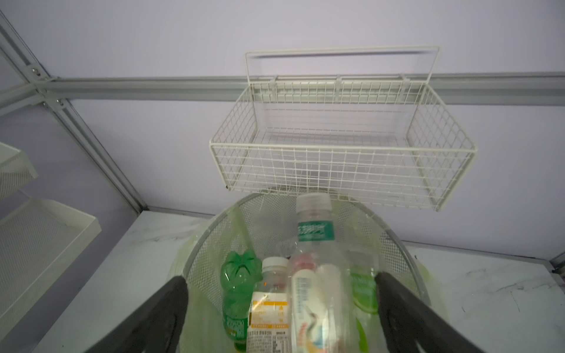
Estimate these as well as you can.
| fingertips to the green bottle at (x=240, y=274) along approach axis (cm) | 12.6 |
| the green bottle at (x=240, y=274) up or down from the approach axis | down |
